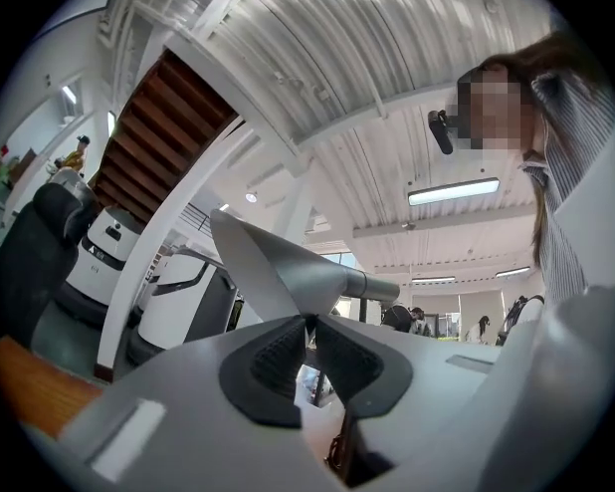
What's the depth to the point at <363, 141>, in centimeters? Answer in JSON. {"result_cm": 142.9}
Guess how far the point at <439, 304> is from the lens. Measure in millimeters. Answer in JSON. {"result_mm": 4251}
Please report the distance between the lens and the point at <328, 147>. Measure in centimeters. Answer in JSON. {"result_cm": 160.3}
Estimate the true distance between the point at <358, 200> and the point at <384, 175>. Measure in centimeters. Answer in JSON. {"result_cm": 58.2}
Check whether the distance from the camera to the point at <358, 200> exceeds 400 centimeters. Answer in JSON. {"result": false}
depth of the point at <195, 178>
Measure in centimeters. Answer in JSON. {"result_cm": 87.1}
